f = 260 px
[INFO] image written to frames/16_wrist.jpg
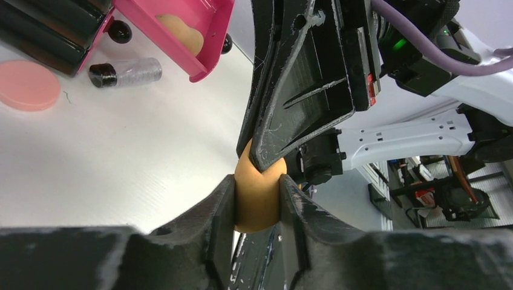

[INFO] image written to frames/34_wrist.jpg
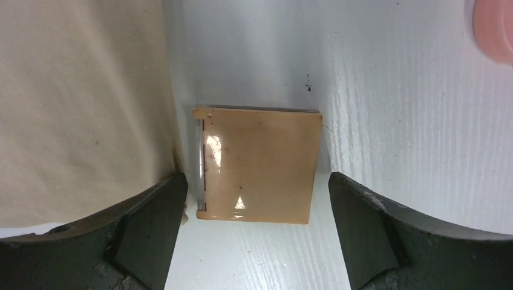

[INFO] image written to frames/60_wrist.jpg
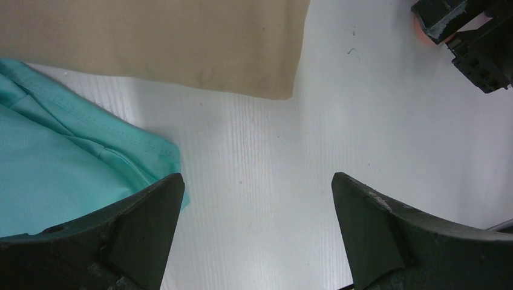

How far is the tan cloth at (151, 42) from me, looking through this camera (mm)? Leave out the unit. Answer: 194
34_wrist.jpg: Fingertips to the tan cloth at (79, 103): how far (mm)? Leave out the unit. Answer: 95
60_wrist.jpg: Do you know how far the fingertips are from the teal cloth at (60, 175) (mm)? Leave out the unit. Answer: 148
